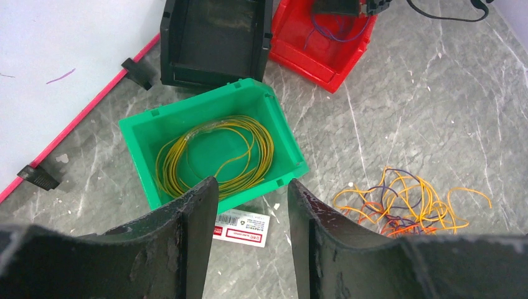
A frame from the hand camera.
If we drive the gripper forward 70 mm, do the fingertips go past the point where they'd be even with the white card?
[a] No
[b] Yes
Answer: b
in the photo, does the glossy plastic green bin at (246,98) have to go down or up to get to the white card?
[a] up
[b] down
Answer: b
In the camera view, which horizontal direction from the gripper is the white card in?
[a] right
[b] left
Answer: b
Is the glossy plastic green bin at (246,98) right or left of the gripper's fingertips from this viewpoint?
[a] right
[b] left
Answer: b
